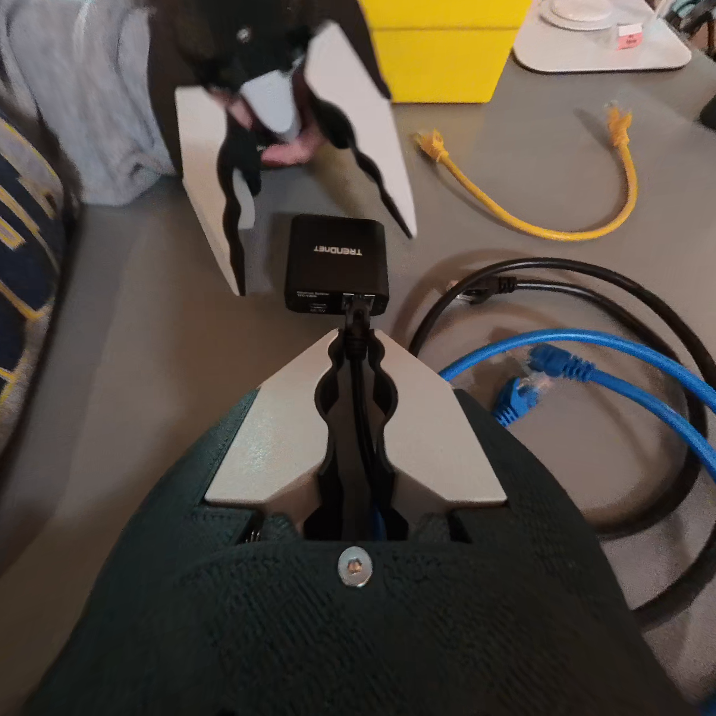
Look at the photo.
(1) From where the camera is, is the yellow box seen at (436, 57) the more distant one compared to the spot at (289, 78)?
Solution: yep
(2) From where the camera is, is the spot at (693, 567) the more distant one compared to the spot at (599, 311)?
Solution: nope
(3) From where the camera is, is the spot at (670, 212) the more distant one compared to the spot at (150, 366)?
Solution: yep
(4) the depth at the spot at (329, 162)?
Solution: 24.9 centimeters
